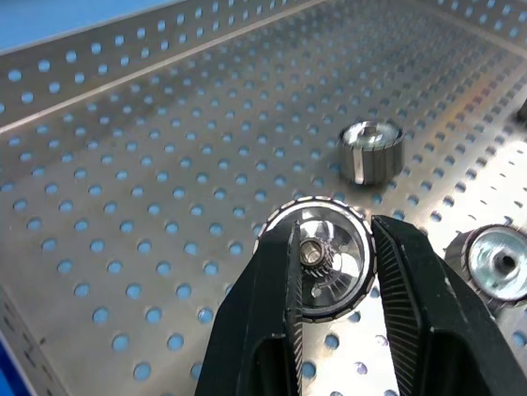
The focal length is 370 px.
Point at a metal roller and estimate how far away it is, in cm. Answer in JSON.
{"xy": [371, 156], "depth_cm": 21.4}
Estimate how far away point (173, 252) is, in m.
0.183
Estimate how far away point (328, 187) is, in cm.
22.1
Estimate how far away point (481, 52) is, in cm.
34.9
